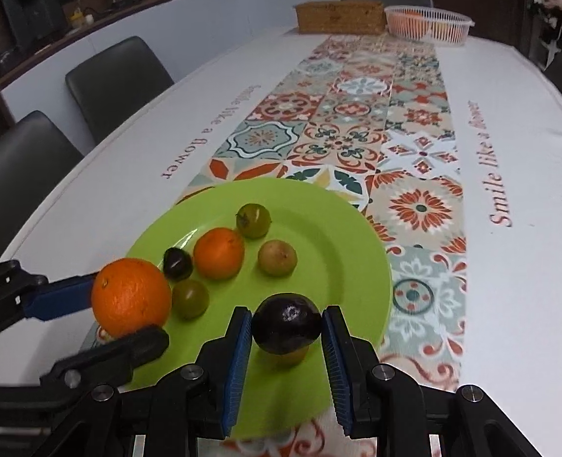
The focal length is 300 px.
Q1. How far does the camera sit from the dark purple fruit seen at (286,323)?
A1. ~4.3 inches

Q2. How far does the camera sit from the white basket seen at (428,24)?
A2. ~23.7 inches

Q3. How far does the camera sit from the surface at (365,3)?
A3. ~26.1 inches

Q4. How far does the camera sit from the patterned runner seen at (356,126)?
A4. ~14.2 inches

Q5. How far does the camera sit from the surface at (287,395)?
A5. ~6.1 inches

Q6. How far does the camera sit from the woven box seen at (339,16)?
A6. ~27.6 inches

